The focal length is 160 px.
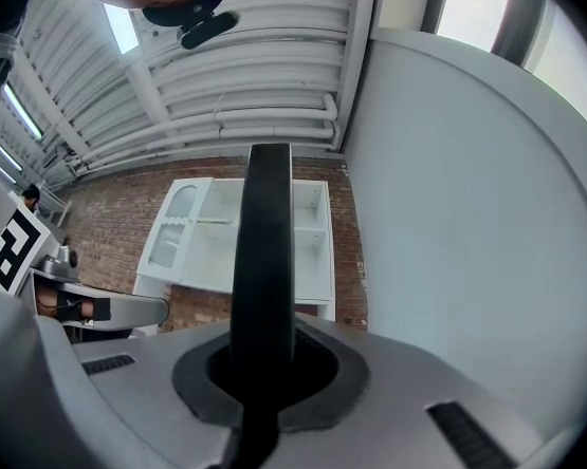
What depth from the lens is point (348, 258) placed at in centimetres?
108.9

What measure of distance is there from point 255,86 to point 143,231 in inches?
66.60

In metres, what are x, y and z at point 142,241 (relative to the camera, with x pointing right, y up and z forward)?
(-1.275, -0.068, 1.023)

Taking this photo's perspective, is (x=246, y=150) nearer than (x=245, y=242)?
No

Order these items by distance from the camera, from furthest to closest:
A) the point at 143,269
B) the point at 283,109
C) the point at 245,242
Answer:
1. the point at 283,109
2. the point at 143,269
3. the point at 245,242

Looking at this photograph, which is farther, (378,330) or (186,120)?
(186,120)

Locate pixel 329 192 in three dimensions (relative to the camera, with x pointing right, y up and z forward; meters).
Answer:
(0.309, 0.353, 1.330)

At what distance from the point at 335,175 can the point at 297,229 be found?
90.6 centimetres

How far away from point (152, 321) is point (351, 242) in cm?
117.4

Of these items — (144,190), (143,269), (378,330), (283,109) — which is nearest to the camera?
(143,269)

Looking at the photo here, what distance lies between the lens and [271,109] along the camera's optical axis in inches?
41.88

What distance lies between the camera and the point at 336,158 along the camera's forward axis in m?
1.541

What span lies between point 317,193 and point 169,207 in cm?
92.8

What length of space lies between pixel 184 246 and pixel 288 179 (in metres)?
0.809

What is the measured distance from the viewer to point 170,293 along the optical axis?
34.32 inches

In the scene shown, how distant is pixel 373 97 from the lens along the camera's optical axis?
864mm

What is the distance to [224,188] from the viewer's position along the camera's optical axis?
96.5 centimetres

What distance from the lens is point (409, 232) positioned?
66.2cm

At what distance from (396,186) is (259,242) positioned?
3.014ft

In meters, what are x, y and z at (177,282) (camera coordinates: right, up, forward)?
(-0.540, -0.232, 0.625)

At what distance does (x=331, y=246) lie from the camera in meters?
0.759

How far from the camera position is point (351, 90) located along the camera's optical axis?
1.041 meters
